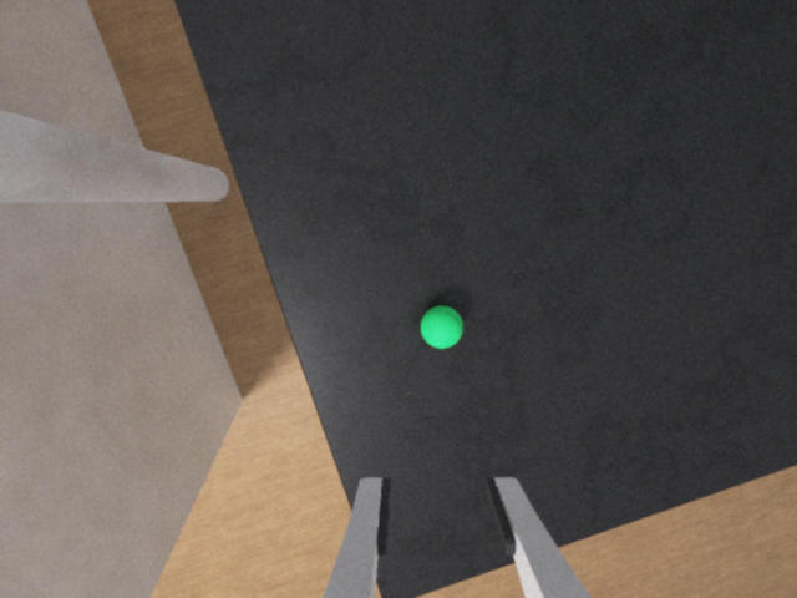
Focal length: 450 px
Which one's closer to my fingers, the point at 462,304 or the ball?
The ball.
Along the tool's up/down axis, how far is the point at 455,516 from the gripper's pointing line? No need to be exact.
Down 0.26 meters.
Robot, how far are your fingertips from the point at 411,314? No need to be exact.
0.34 meters.
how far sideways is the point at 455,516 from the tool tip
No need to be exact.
Right 0.05 meters.
